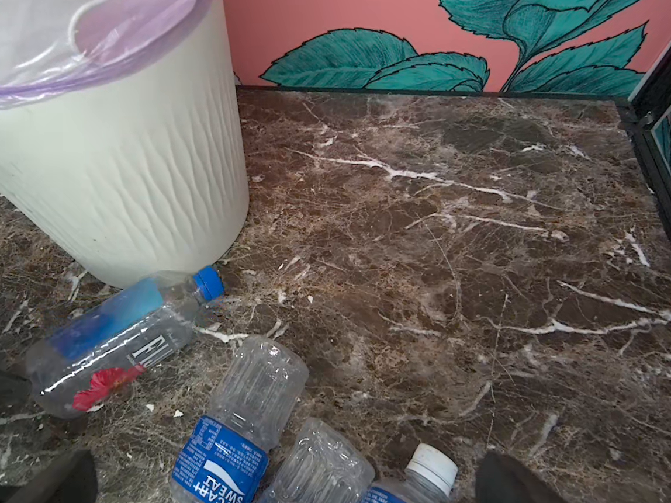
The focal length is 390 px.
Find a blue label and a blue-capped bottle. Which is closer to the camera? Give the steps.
Blue label: at (222, 464), depth ≈ 28.0 cm
Blue-capped bottle: at (141, 325), depth ≈ 34.9 cm
Compare the depths: 28.0 < 34.9
Closer to the camera: blue label
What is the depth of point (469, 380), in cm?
35.4
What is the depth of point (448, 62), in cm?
56.5
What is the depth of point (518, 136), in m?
0.502
